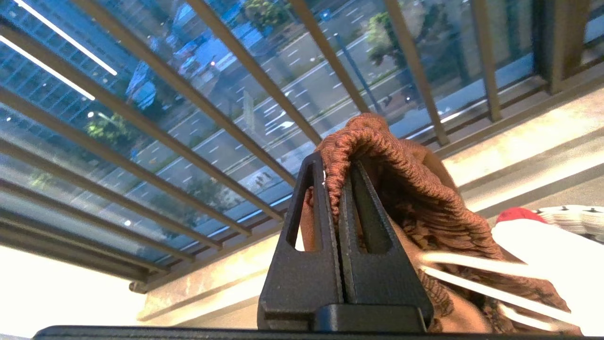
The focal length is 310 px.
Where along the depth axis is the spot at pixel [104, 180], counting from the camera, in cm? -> 74 cm
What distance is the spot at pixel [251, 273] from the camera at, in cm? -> 99 cm
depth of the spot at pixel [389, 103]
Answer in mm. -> 706 mm
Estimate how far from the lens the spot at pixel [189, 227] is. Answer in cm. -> 96 cm
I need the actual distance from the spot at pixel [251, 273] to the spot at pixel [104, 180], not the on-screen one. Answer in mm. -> 508 mm
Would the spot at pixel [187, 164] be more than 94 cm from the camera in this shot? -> no
